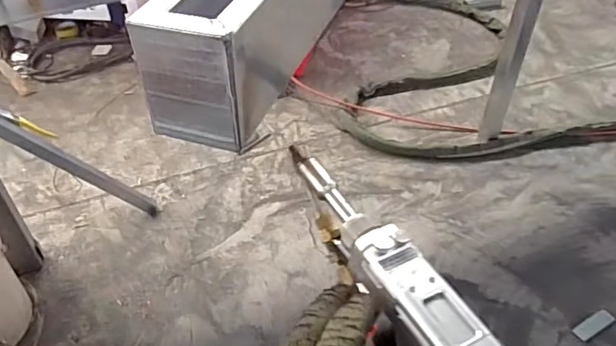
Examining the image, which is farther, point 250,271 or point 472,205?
point 472,205

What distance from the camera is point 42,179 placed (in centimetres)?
145.3

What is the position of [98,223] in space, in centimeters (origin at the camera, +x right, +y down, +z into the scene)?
(-56.7, 13.9, 134.3)

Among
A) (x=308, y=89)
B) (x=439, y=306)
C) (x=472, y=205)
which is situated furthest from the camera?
(x=308, y=89)

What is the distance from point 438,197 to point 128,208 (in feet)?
2.72

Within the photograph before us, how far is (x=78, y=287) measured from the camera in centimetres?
119.0

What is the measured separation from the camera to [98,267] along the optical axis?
123.4 centimetres

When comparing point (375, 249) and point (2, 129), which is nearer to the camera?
point (375, 249)

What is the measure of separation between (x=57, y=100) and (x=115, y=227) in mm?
692

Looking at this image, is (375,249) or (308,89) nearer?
(375,249)

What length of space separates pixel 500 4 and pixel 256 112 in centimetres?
107.4

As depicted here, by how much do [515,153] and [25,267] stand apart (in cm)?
133.6

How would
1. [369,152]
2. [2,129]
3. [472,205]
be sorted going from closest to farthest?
[2,129] < [472,205] < [369,152]

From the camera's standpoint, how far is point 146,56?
37.1 cm

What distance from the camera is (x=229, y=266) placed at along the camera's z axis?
124.7 centimetres

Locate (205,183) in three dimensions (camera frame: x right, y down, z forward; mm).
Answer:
(-298, 34, 1458)

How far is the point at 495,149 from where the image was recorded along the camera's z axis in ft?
5.00

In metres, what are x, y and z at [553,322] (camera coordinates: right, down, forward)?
(0.515, 0.322, 1.152)

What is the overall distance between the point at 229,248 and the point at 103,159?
0.54m

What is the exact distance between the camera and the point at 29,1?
2.391 ft

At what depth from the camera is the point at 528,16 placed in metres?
1.26

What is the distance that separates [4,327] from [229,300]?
1.588 feet

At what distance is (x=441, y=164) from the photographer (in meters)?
1.50
